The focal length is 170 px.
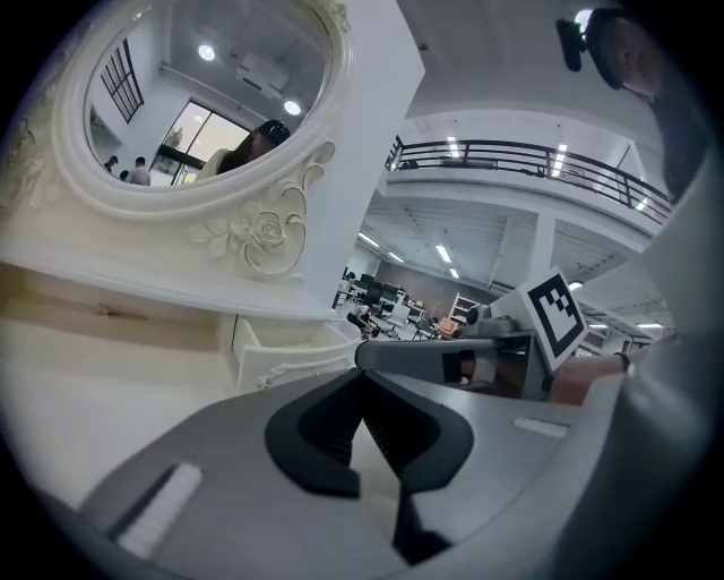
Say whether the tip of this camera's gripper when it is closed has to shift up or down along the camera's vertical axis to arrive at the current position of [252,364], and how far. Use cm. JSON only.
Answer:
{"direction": "down", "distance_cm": 2.6}

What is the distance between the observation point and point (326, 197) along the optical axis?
0.387m

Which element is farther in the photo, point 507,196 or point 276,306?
point 507,196

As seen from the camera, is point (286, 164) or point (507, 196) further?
point (507, 196)

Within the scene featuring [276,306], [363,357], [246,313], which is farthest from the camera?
[276,306]

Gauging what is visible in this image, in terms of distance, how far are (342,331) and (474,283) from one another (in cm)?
537.2

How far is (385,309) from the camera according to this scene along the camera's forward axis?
4.745 m

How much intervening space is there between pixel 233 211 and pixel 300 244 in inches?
5.63

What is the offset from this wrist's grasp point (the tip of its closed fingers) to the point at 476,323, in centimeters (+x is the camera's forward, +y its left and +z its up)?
(3.1, -10.1, 1.9)

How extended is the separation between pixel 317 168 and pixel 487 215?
10.317 feet

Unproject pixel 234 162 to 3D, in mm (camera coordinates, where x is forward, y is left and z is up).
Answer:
(207, 210, 208)

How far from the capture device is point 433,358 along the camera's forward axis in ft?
0.357

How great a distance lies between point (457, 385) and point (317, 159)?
1.406ft

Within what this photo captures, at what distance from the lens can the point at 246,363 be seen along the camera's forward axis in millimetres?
145

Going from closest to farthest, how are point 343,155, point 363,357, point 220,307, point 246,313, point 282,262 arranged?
point 363,357 < point 220,307 < point 246,313 < point 282,262 < point 343,155

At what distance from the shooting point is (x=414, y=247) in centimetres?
477.9

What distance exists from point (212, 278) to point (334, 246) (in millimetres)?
304

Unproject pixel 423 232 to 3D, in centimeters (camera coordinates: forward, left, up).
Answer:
(412.0, -161.3, 140.3)

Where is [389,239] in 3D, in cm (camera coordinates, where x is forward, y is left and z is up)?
(480.8, -83.8, 139.0)

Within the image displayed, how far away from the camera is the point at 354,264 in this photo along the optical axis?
5.031m

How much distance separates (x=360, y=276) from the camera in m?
5.225

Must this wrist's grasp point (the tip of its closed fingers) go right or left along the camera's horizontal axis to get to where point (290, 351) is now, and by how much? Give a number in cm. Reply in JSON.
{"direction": "left", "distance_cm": 8.7}

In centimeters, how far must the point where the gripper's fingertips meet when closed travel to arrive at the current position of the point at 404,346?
2.7

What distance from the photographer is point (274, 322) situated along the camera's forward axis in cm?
22.6

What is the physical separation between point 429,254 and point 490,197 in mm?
2984

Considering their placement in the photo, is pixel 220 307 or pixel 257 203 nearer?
pixel 220 307

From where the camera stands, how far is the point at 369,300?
15.762ft
